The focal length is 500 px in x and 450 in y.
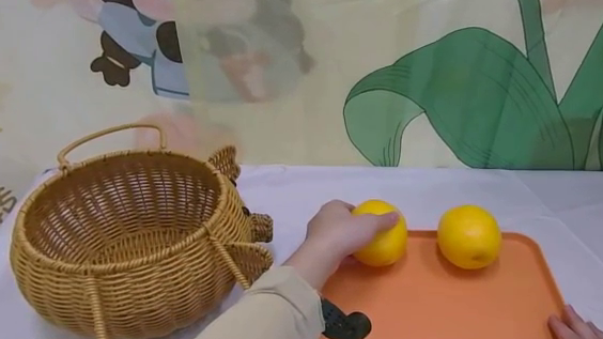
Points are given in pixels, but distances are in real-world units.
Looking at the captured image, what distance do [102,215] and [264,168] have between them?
0.797 ft

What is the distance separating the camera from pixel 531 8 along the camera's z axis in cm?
59.8

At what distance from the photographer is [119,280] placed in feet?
1.501

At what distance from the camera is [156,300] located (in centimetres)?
47.5

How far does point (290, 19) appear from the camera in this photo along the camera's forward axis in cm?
61.0

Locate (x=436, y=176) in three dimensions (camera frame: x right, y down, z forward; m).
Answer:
(0.216, 0.012, 0.788)

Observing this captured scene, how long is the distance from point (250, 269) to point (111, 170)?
0.812 feet

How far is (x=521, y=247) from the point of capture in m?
0.631

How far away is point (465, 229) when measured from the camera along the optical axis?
58.4cm

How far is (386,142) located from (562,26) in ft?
0.943

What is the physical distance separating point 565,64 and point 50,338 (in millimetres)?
724

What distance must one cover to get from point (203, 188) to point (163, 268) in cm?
20.3

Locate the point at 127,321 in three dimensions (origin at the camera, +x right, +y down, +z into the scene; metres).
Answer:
(-0.159, 0.157, 0.479)

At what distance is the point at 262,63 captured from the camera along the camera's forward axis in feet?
2.158

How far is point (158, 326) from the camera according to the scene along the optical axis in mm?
496

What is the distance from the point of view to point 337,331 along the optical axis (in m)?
0.442

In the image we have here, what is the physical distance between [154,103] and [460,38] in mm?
419

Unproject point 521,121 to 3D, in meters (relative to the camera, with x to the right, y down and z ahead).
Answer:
(0.326, -0.079, 0.723)
